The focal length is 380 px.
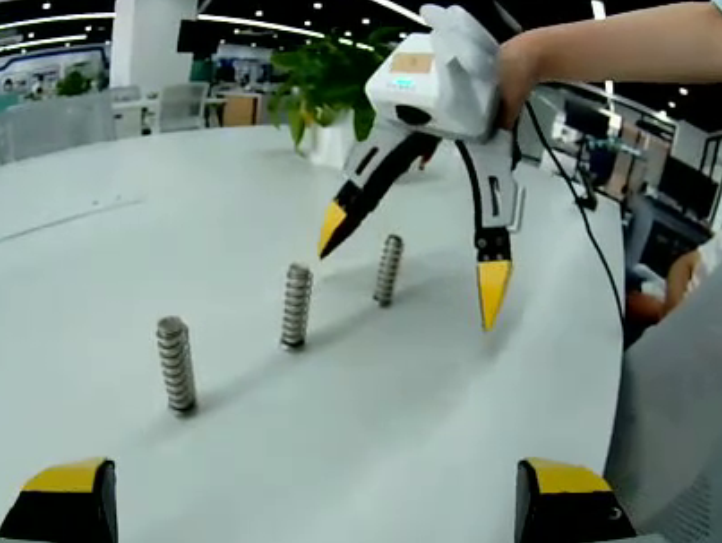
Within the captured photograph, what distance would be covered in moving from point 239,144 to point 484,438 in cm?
88.5

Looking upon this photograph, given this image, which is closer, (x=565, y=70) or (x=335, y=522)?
(x=335, y=522)

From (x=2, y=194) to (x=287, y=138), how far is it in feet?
2.519

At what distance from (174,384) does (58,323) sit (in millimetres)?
137

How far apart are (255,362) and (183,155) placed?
0.670 m

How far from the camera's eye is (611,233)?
77.8cm

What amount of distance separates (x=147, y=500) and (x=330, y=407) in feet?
0.362

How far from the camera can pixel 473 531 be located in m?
0.143

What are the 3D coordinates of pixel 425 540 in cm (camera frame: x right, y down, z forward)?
(3.3, 11.8, 13.7)

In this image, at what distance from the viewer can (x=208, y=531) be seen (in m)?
0.122

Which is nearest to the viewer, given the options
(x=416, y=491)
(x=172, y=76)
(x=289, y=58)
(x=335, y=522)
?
(x=335, y=522)

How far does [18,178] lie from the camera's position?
52.0 cm

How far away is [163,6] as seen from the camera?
3687 mm

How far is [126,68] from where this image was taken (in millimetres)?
3749

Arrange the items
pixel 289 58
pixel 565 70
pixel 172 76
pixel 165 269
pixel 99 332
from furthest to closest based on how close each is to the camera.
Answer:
1. pixel 172 76
2. pixel 289 58
3. pixel 165 269
4. pixel 565 70
5. pixel 99 332

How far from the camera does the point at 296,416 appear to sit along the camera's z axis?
0.191 metres

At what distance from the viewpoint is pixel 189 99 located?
271.8 centimetres

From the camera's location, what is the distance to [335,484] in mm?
157

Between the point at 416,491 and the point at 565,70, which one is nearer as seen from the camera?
the point at 416,491

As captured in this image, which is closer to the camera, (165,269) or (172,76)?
(165,269)

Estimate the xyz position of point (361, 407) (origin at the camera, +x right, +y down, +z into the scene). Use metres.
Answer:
(0.001, 0.077, 0.205)

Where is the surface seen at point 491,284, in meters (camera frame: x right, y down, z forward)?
(0.086, 0.007, 0.238)

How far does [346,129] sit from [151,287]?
52.1 centimetres
